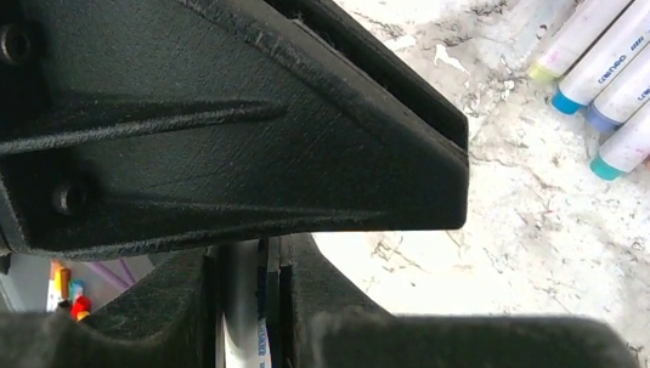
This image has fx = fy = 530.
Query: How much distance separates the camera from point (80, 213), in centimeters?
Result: 9.9 cm
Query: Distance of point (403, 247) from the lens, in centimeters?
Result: 28.5 cm
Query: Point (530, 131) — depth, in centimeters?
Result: 22.9 cm
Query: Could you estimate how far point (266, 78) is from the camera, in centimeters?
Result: 8.3 cm
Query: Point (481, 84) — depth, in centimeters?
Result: 23.8 cm
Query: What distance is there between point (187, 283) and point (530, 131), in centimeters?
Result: 18.2 cm
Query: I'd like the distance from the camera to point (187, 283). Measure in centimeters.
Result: 8.8 cm
